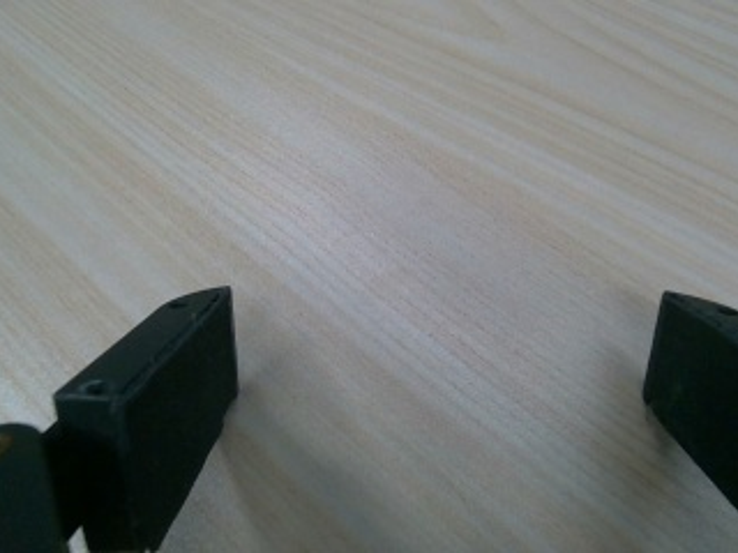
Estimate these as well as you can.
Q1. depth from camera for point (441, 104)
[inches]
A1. 5.5 in

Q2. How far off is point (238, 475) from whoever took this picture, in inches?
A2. 3.8 in

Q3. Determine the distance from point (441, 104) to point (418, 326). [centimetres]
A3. 6.7 cm

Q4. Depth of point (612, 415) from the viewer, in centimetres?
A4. 9.7 cm

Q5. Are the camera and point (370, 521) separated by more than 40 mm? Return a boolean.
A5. true

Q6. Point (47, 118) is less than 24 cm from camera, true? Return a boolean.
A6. true

